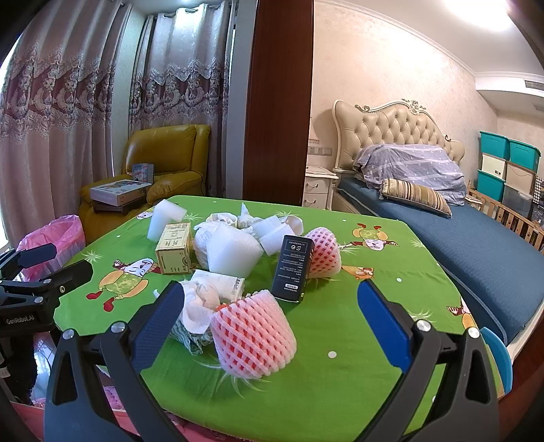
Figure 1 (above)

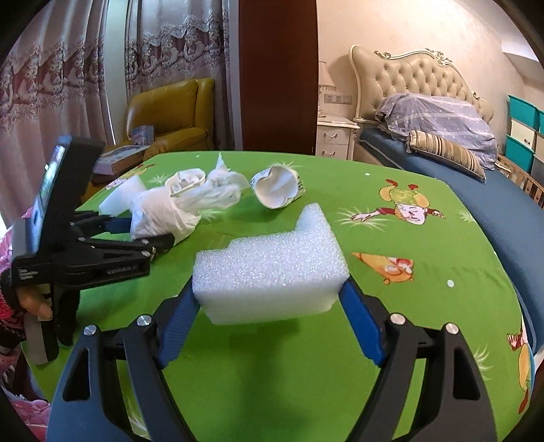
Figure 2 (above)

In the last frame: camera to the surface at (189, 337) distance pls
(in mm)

137 mm

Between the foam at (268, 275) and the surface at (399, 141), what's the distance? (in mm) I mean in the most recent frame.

1513 mm

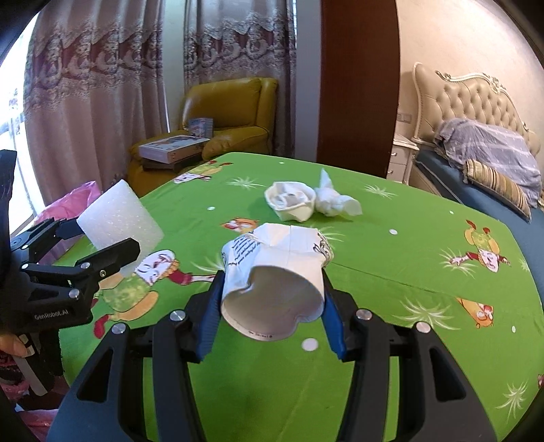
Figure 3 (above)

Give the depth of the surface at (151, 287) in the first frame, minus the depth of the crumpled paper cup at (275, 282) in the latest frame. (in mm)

190 mm

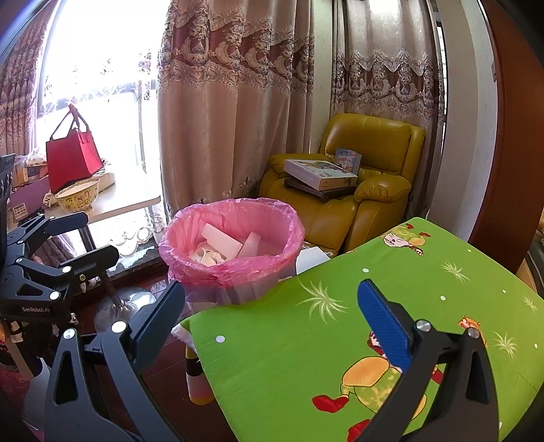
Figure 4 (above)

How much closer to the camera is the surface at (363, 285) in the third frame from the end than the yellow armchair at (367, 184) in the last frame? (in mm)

794 mm

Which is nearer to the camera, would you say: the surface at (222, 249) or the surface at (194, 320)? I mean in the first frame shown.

the surface at (194, 320)

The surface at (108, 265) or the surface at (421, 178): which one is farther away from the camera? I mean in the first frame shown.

the surface at (421, 178)

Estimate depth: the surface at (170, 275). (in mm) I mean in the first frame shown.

312 mm

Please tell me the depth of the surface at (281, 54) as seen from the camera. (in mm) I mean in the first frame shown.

680 mm

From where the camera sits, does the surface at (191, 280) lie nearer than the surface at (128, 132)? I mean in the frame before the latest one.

yep

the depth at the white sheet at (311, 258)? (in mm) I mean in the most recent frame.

624 mm

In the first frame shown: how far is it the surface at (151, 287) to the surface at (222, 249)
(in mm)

136 mm

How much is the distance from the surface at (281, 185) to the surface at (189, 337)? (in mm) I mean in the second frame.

186 mm

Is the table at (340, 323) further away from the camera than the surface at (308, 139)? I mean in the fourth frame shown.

nope

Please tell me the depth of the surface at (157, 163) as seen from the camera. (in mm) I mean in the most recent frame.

1029 mm

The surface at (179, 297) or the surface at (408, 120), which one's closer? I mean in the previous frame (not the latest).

the surface at (179, 297)

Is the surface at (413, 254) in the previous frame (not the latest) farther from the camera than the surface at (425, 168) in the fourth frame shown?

nope

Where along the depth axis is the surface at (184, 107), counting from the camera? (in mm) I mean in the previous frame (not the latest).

1491 mm

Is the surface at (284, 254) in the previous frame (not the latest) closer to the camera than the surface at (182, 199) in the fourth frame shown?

yep

